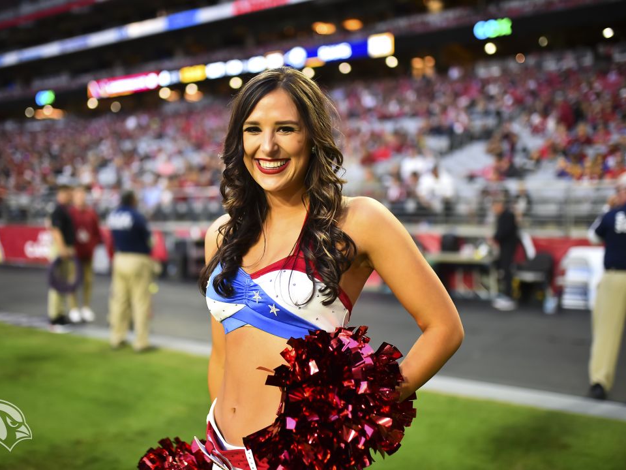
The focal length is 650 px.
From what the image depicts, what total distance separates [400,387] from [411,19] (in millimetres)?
15958

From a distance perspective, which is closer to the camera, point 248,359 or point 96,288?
point 248,359

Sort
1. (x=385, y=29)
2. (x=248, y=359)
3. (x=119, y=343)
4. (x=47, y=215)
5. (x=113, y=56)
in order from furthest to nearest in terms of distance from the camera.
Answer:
(x=113, y=56), (x=385, y=29), (x=47, y=215), (x=119, y=343), (x=248, y=359)

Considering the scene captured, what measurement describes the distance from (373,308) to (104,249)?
6.18 m

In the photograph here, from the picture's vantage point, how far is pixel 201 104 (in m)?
19.8

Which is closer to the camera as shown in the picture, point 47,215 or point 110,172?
point 47,215

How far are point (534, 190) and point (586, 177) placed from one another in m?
0.74

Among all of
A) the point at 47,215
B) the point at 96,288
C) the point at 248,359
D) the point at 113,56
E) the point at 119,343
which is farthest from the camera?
the point at 113,56

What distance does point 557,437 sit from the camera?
381 centimetres

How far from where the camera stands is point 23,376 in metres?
4.87

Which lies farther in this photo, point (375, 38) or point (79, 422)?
point (375, 38)

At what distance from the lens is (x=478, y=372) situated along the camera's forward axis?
5.25 metres

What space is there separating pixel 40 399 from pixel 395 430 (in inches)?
148

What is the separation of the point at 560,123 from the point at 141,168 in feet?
35.6

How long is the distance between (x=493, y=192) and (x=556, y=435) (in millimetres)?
6265

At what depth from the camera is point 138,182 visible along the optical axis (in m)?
15.6

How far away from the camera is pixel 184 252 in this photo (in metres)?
11.2

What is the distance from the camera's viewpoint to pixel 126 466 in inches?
127

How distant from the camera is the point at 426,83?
51.9 feet

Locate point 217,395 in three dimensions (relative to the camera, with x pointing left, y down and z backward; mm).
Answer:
(215, 360, -1452)

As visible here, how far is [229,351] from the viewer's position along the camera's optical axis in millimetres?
1384

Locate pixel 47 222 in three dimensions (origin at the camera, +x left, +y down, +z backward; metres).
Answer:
(5.07, -0.24, -12.22)

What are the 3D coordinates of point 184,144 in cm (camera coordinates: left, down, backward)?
(350, -247, -1762)
